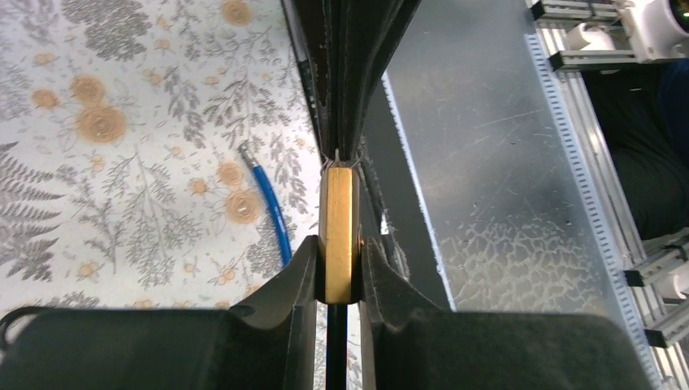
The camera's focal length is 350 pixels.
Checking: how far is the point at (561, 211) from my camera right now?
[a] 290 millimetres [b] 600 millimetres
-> [b] 600 millimetres
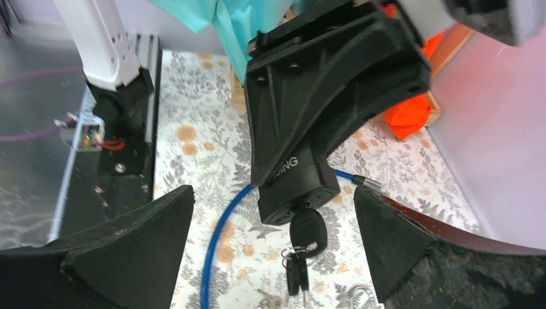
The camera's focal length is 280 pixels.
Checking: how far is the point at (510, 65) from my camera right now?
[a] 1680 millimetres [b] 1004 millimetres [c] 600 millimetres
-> [c] 600 millimetres
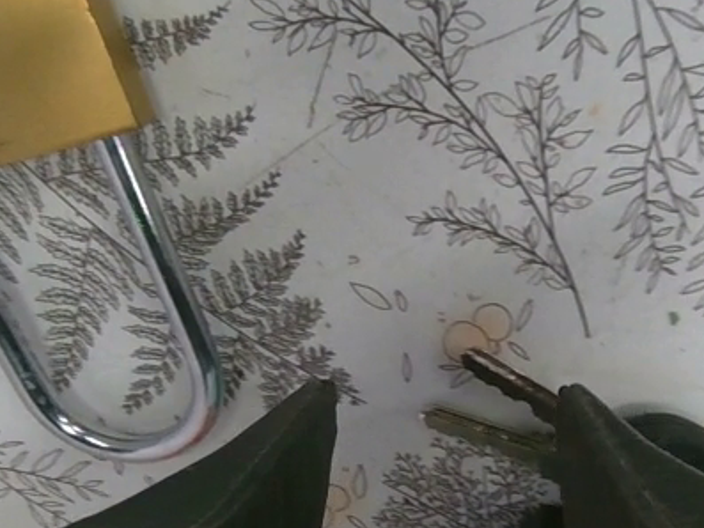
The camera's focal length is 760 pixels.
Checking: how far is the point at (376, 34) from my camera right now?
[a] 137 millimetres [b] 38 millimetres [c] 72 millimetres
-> [a] 137 millimetres
